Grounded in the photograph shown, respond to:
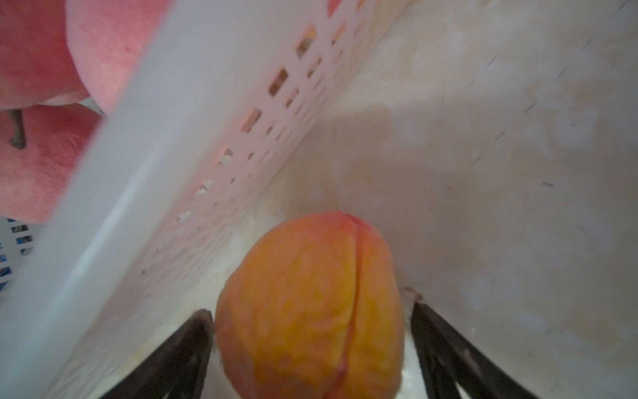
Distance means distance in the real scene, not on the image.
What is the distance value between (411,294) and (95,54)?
15.8 cm

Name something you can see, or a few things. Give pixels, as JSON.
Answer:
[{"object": "orange peach", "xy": [303, 293]}]

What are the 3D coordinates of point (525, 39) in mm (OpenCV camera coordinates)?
(96, -65, 100)

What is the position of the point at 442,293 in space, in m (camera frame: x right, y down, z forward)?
(0.063, 0.045, 0.108)

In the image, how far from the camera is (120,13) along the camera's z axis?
0.232 ft

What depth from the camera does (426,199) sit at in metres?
0.111

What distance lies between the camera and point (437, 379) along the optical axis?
0.077m

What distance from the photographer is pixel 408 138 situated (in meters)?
0.115

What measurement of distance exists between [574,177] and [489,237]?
0.129ft

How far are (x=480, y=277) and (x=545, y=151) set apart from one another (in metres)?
0.059

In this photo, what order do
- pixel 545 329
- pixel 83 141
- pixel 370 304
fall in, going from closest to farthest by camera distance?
pixel 370 304 < pixel 545 329 < pixel 83 141

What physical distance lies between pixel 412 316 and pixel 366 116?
0.092m

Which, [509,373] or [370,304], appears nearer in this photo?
[370,304]

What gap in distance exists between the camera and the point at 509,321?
0.327 feet

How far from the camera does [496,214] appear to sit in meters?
0.102

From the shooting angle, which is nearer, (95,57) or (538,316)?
(95,57)

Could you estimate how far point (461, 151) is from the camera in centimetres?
10.7

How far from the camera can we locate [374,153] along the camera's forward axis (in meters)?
0.120
